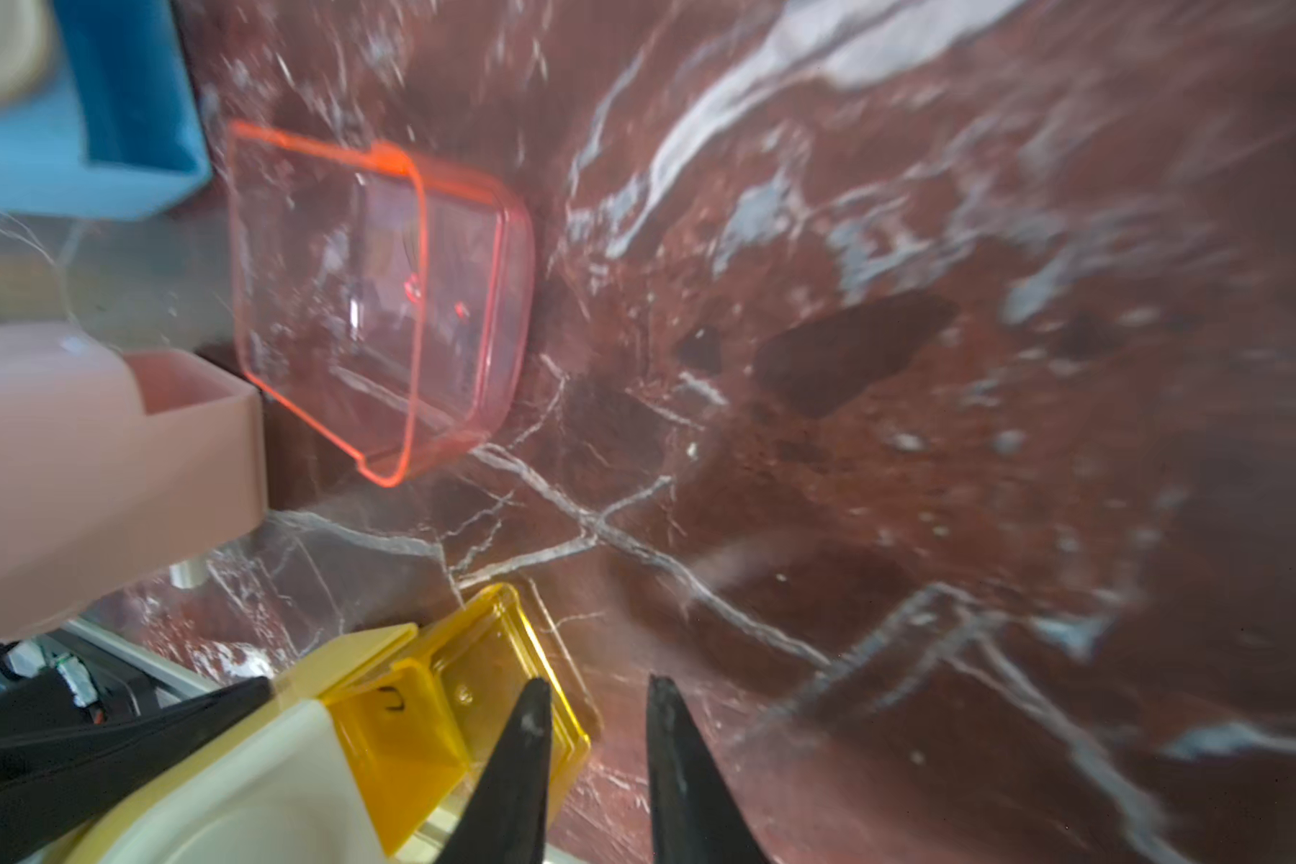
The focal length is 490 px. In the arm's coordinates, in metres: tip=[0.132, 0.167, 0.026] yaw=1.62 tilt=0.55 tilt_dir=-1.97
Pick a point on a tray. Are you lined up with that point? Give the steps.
Tray: at (454, 695)
Where the gripper would land: (641, 639)
Error right in the image ~ -0.048 m
Error up in the image ~ -0.025 m
Image right, in the arm's axes = (cos(yaw), sin(yaw)) = (cos(1.62), sin(1.62)) = (-0.049, 0.999)
Image up, in the arm's axes = (-sin(yaw), cos(yaw)) = (-0.999, -0.049)
Move = error right * image right + error up * image up = -0.048 * (-0.049, 0.999) + (-0.025) * (-0.999, -0.049) = (0.027, -0.047) m
Goal = tip + move = (0.132, 0.167) + (0.027, -0.047) = (0.159, 0.120) m
Length of the move = sqrt(0.027**2 + (-0.047)**2) = 0.054 m
Lined up (within 0.02 m)? 0.054 >= 0.02, so no
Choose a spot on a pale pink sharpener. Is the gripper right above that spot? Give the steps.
Pale pink sharpener: at (65, 479)
Where the gripper would land: (641, 639)
Error right in the image ~ -0.136 m
Error up in the image ~ 0.030 m
Image right, in the arm's axes = (cos(yaw), sin(yaw)) = (cos(1.62), sin(1.62)) = (-0.049, 0.999)
Image up, in the arm's axes = (-sin(yaw), cos(yaw)) = (-0.999, -0.049)
Move = error right * image right + error up * image up = -0.136 * (-0.049, 0.999) + 0.030 * (-0.999, -0.049) = (-0.023, -0.137) m
Goal = tip + move = (0.132, 0.167) + (-0.023, -0.137) = (0.109, 0.030) m
Length of the move = sqrt((-0.023)**2 + (-0.137)**2) = 0.139 m
Lined up (within 0.02 m)? 0.139 >= 0.02, so no
